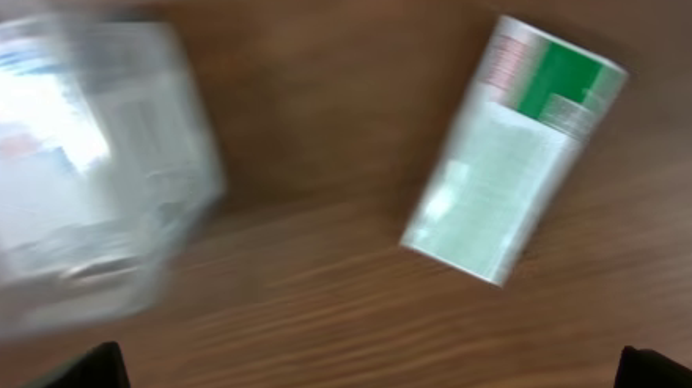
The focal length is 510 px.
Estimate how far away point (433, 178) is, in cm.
27.2
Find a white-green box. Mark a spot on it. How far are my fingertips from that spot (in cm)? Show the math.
Where the fingertips would meet: at (382, 369), depth ≈ 9.5 cm
White-green box: at (543, 88), depth ≈ 22.7 cm
Ahead = object depth - fingertip depth = 22.7 - 9.5 = 13.2 cm
Right of the fingertips ≈ 7.1 cm
Down from the fingertips ≈ -7.6 cm
Straight-line distance = √(ahead² + right² + down²) = √(13.2² + 7.1² + (-7.6)²) = 16.8 cm
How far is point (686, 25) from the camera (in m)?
0.235
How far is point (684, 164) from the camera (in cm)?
25.5
